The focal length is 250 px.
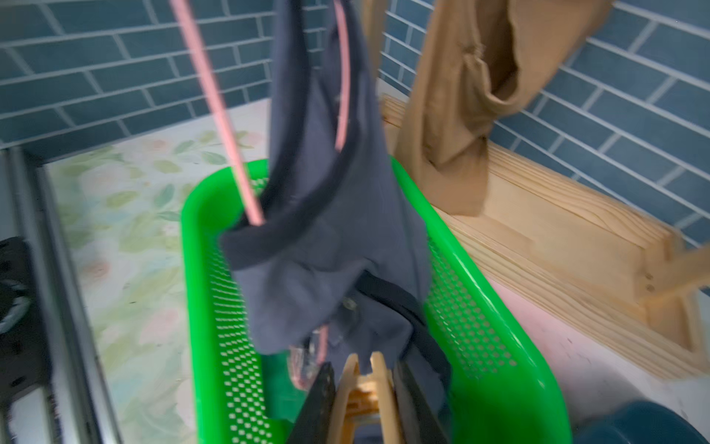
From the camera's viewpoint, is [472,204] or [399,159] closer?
[399,159]

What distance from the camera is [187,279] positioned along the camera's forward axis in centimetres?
22.2

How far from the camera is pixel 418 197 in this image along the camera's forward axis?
0.308 metres

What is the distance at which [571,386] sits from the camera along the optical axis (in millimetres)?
299

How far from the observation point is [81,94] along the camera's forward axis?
425mm

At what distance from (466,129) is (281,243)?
0.337 m

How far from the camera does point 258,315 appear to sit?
117 mm

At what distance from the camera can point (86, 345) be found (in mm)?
272

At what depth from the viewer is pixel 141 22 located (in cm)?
42.0

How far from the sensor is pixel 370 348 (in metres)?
0.215

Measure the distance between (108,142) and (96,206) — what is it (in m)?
0.203

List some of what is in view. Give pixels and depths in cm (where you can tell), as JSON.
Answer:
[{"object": "green basket", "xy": [495, 291]}, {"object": "tan clothespin", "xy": [380, 384], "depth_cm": 8.1}]

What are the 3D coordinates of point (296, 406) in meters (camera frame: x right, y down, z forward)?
(-0.056, 0.149, 0.227)

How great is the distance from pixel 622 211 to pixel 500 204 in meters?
0.188

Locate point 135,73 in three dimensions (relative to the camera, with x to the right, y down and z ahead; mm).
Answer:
(-405, -267, 453)

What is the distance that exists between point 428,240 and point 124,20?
579 mm

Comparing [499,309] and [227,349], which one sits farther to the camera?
[499,309]
